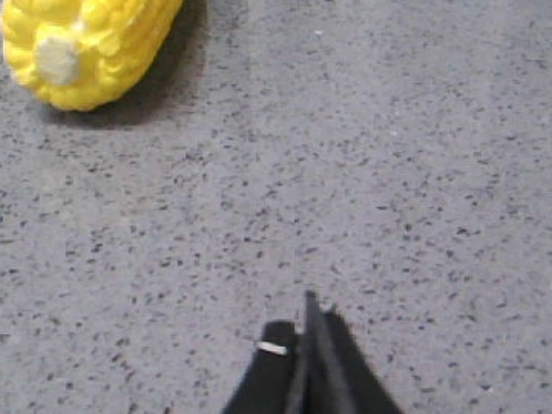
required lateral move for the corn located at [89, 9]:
left
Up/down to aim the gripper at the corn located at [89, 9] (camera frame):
up
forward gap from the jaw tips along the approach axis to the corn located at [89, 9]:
0.14 m
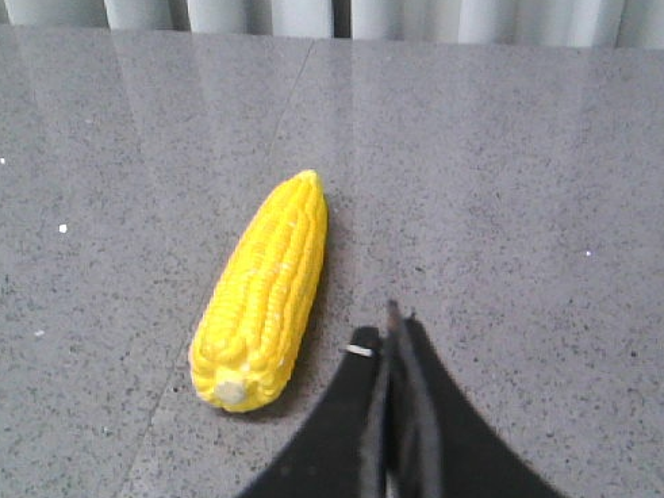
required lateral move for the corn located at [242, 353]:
left
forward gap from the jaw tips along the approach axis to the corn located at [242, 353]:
0.15 m
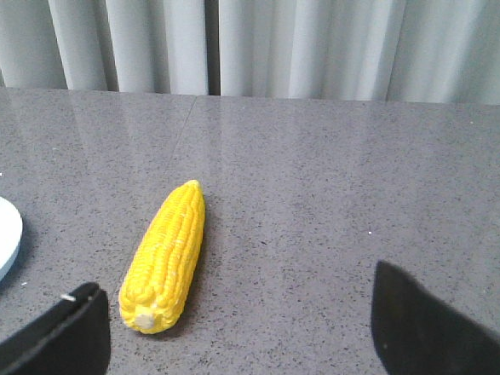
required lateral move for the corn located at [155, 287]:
left
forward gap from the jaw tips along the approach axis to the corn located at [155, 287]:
0.16 m
